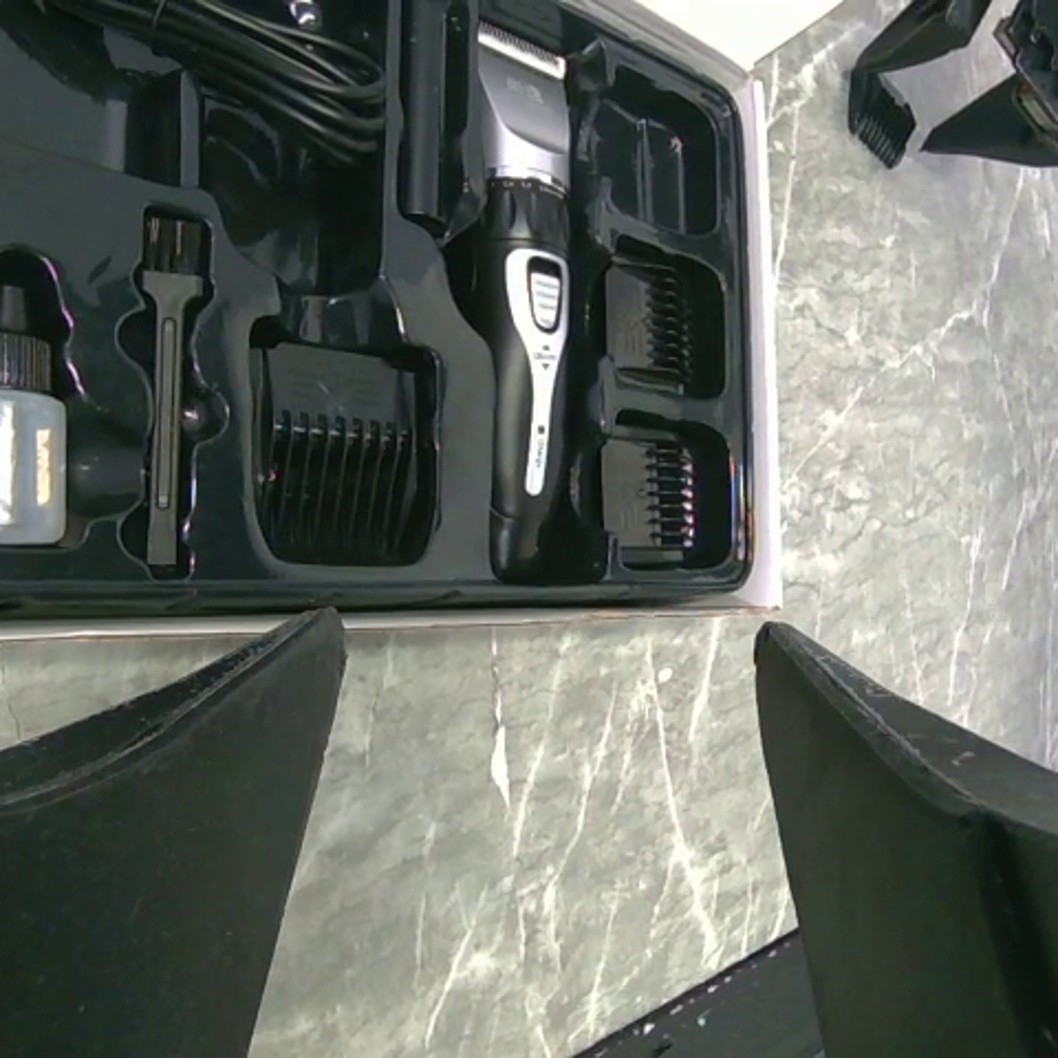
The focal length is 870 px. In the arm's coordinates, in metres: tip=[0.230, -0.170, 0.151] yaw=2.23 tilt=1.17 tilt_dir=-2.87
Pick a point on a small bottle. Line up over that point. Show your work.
Small bottle: at (1, 452)
Where the gripper would land: (247, 640)
Error right in the picture ≈ -0.072 m
Error up in the picture ≈ 0.037 m
Picture right, in the arm's axes = (cos(yaw), sin(yaw)) = (cos(2.23), sin(2.23)) = (-0.612, 0.790)
Picture up, in the arm's axes = (-sin(yaw), cos(yaw)) = (-0.790, -0.612)
Move = error right × picture right + error up × picture up = -0.072 × (-0.612, 0.790) + 0.037 × (-0.790, -0.612) = (0.015, -0.080) m
Target = tip + move = (0.230, -0.170) + (0.015, -0.080) = (0.245, -0.250) m
Distance to move = √(0.015² + (-0.080)²) = 0.081 m
Lined up to begin with (within 0.02 m)? 0.081 ≥ 0.02, so no
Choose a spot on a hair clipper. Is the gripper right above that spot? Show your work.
Hair clipper: at (530, 331)
Where the gripper would land: (247, 640)
Error right in the picture ≈ 0.061 m
Error up in the picture ≈ 0.095 m
Picture right, in the arm's axes = (cos(yaw), sin(yaw)) = (cos(2.23), sin(2.23)) = (-0.612, 0.790)
Picture up, in the arm's axes = (-sin(yaw), cos(yaw)) = (-0.790, -0.612)
Move = error right × picture right + error up × picture up = 0.061 × (-0.612, 0.790) + 0.095 × (-0.790, -0.612) = (-0.112, -0.010) m
Target = tip + move = (0.230, -0.170) + (-0.112, -0.010) = (0.118, -0.180) m
Distance to move = √((-0.112)² + (-0.010)²) = 0.112 m
Lined up (within 0.02 m)? 0.112 ≥ 0.02, so no
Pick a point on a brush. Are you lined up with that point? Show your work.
Brush: at (168, 422)
Where the gripper would land: (247, 640)
Error right in the picture ≈ -0.040 m
Error up in the picture ≈ 0.048 m
Picture right, in the arm's axes = (cos(yaw), sin(yaw)) = (cos(2.23), sin(2.23)) = (-0.612, 0.790)
Picture up, in the arm's axes = (-sin(yaw), cos(yaw)) = (-0.790, -0.612)
Move = error right × picture right + error up × picture up = -0.040 × (-0.612, 0.790) + 0.048 × (-0.790, -0.612) = (-0.013, -0.061) m
Target = tip + move = (0.230, -0.170) + (-0.013, -0.061) = (0.217, -0.231) m
Distance to move = √((-0.013)² + (-0.061)²) = 0.062 m
Lined up (within 0.02 m)? 0.062 ≥ 0.02, so no
